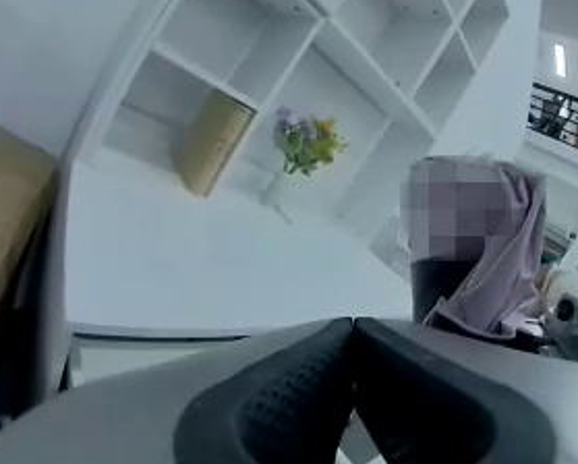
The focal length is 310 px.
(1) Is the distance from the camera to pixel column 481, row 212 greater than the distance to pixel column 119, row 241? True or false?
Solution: False.
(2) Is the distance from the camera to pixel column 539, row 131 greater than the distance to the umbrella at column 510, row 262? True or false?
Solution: True.
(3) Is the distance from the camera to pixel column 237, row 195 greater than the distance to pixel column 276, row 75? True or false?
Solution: True.
